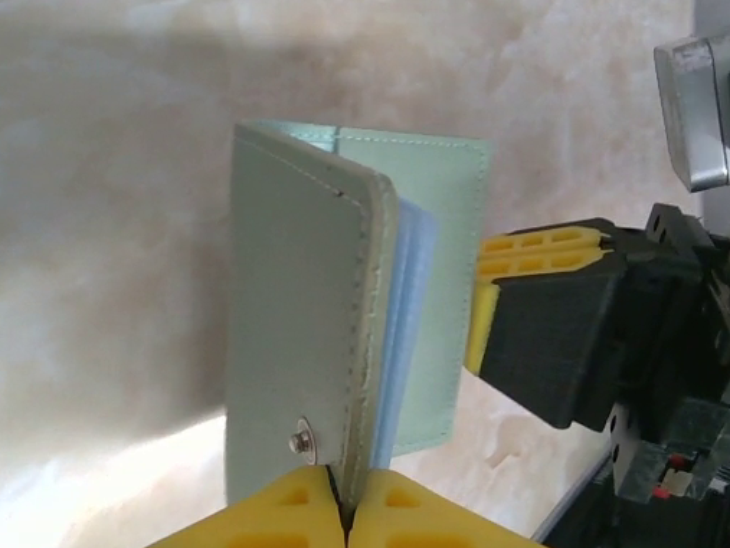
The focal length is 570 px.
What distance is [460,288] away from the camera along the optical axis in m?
0.180

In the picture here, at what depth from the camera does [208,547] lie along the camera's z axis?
0.065 m

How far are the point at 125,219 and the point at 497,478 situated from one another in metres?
0.244

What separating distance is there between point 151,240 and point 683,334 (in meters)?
0.163

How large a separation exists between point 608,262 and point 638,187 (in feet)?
0.963

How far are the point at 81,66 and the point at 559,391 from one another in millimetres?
174

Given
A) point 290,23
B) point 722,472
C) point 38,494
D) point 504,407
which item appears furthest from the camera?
point 722,472

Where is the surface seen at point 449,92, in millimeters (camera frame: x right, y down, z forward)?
(39, -84, 269)

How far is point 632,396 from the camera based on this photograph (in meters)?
0.184

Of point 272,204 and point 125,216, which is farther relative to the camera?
point 125,216

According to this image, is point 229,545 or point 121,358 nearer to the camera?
point 229,545

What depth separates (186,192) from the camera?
17.8 cm

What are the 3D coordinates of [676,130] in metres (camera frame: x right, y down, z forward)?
(0.085, -0.039, 0.159)

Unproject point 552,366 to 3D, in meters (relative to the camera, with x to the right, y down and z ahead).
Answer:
(0.060, 0.030, 0.183)

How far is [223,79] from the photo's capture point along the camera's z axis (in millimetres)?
186

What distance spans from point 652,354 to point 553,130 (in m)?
0.195

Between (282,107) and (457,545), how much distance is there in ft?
0.550

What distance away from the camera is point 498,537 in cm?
6.8

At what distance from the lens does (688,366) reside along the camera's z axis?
0.165 meters

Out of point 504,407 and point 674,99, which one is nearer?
point 674,99

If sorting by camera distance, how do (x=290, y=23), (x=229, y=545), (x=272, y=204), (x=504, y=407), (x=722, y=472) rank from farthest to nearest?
(x=722, y=472)
(x=504, y=407)
(x=290, y=23)
(x=272, y=204)
(x=229, y=545)

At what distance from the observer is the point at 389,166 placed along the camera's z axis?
15.4 centimetres

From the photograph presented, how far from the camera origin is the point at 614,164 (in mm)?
399
